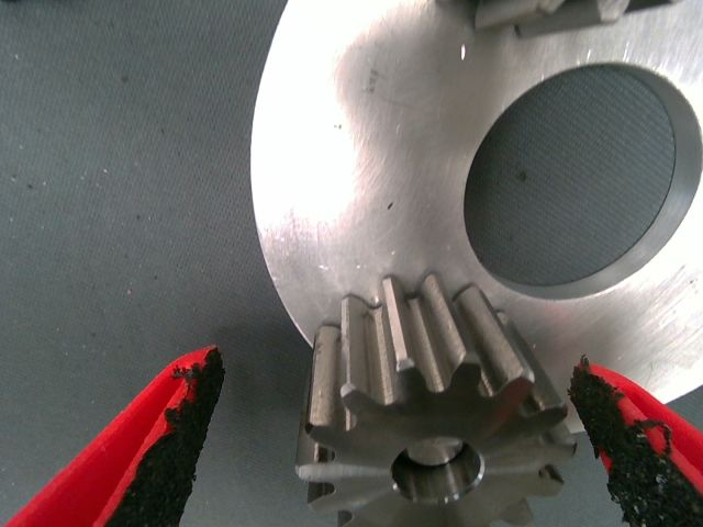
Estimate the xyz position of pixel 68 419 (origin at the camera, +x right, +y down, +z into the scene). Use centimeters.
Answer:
(-8.0, 4.1, 11.6)

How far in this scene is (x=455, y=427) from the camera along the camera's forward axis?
0.07 metres

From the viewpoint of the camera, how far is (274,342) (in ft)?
0.36

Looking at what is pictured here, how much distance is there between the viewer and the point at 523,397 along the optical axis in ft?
0.24

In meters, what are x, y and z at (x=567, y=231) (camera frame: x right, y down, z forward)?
(0.049, -0.009, 0.101)

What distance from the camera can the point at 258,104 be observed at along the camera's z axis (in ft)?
0.26

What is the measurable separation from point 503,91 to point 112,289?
0.316ft

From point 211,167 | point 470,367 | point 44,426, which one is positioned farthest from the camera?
point 44,426

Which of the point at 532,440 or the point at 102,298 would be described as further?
the point at 102,298

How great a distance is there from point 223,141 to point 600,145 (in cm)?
8.1

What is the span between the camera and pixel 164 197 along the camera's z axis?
0.09 meters

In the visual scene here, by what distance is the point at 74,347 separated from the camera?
0.11m

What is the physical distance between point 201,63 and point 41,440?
112 mm

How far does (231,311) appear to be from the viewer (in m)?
0.10

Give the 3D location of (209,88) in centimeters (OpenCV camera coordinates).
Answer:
(-2.9, -3.6, 8.4)

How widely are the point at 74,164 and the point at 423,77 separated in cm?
7.3

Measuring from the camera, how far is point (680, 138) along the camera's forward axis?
0.09 metres

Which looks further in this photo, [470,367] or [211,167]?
[211,167]

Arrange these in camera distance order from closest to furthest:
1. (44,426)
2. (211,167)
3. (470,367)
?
1. (470,367)
2. (211,167)
3. (44,426)

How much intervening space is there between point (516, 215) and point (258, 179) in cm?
5.8

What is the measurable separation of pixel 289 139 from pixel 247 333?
50 mm

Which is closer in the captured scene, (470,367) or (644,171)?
(470,367)

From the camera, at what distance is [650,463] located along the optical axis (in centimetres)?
7.0
